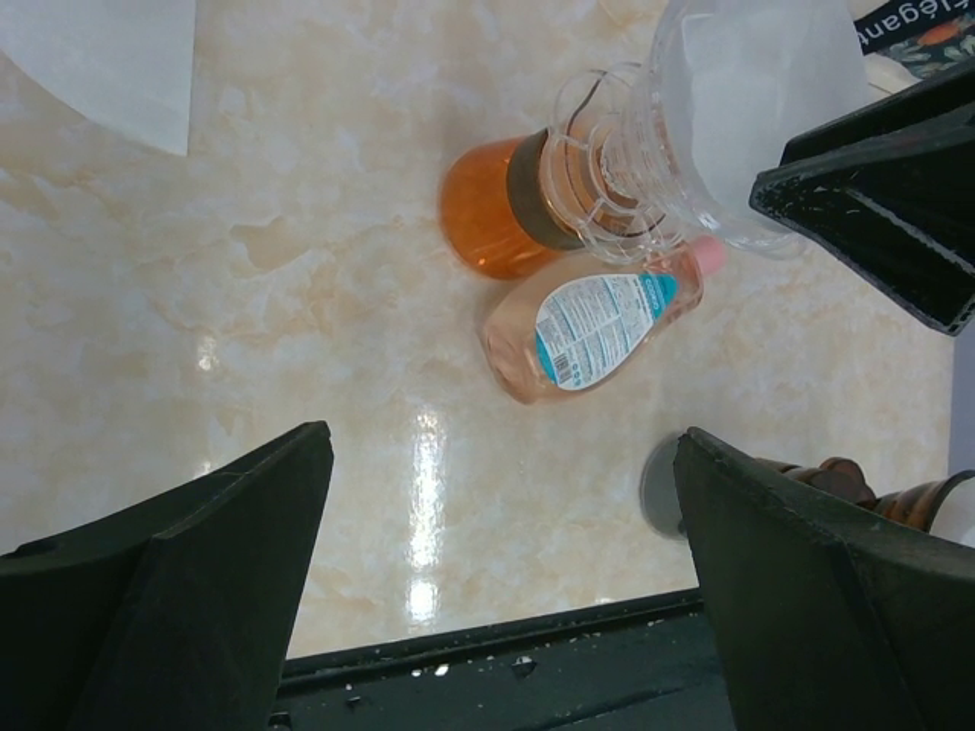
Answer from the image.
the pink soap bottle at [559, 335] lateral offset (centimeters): right by 3.8
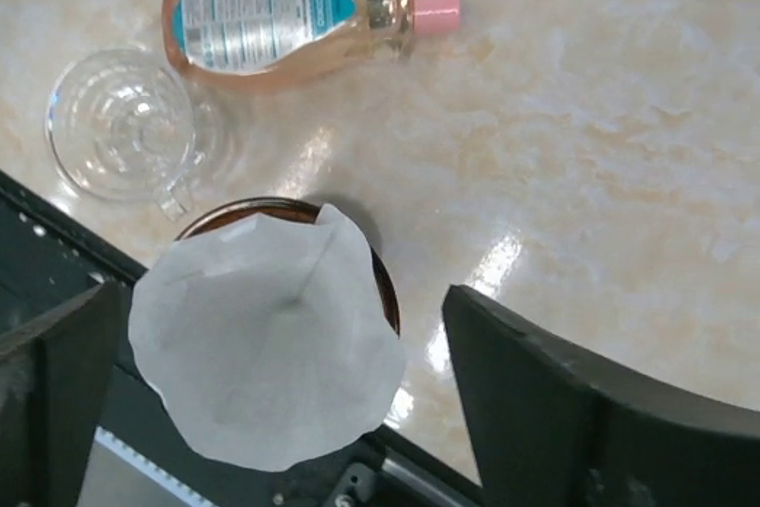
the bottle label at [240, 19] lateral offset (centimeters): left by 3.3
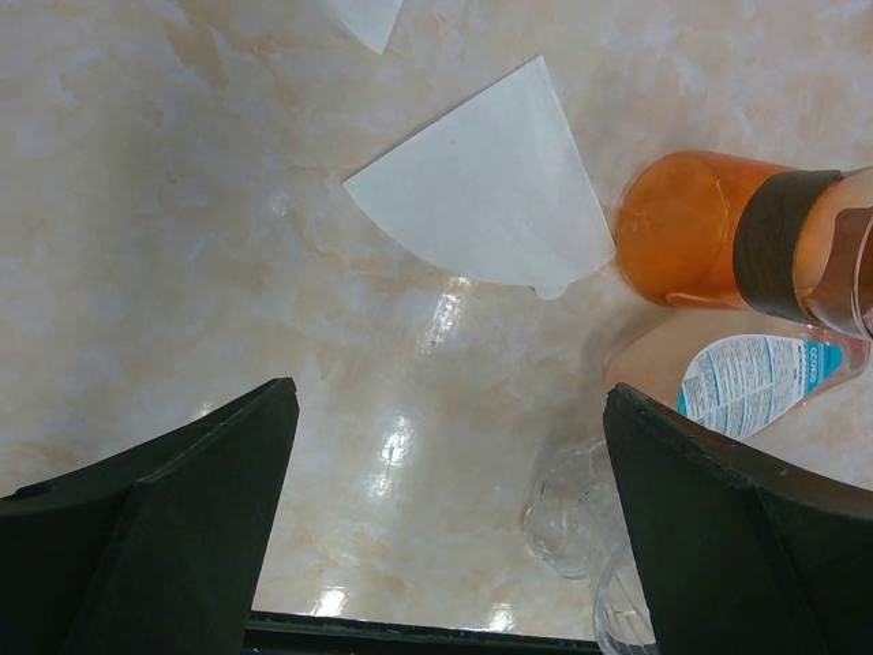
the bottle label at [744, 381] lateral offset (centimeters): right by 16.6
